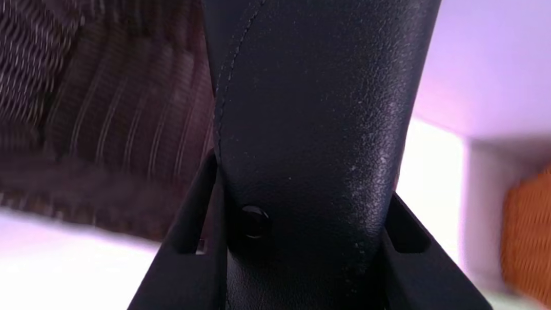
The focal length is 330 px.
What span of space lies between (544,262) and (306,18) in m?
0.383

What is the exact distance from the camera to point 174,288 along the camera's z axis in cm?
7.5

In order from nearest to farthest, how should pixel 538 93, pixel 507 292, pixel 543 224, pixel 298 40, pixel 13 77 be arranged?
1. pixel 298 40
2. pixel 13 77
3. pixel 538 93
4. pixel 543 224
5. pixel 507 292

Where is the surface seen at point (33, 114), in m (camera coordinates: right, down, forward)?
(-0.191, -0.032, 0.249)

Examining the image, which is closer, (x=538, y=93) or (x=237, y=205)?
(x=237, y=205)

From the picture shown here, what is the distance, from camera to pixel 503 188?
16.80 inches

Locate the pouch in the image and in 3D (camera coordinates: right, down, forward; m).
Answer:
[309,131], at (0.009, -0.006, 0.086)

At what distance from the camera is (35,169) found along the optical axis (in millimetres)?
219

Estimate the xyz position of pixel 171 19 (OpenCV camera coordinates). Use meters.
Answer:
(-0.088, -0.114, 0.275)

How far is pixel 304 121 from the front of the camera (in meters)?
0.085

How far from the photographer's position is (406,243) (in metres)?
0.100

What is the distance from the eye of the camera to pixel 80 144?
265 mm

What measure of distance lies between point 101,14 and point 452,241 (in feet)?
1.412

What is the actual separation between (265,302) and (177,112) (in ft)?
0.747

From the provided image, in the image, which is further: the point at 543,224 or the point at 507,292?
the point at 507,292

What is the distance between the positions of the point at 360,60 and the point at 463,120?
363mm

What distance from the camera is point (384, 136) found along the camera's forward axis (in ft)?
0.277

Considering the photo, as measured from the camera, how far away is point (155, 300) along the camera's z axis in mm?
72
